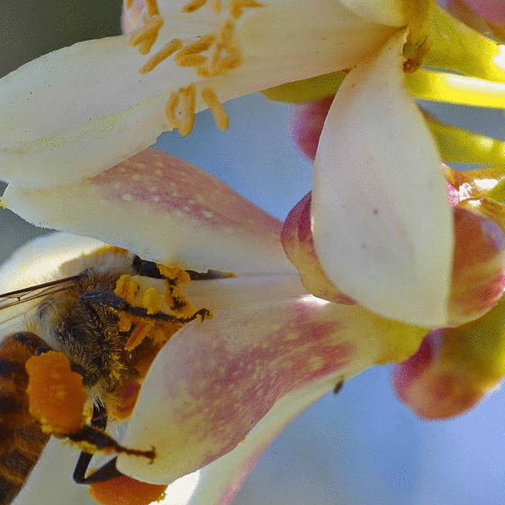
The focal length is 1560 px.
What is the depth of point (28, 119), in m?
0.059
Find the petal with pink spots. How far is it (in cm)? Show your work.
Position in the image: (162, 214)
Endpoints: (8, 188), (277, 236)
Size in pixels = √((277 − 8)² + (236 − 188)²) = 273 px
Physical size ≈ 1.1 cm
Depth = focal length × physical size / size in pixels = 1560 × 1.1 / 273 = 6.3 cm
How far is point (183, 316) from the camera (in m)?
0.062
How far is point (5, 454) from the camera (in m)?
0.064
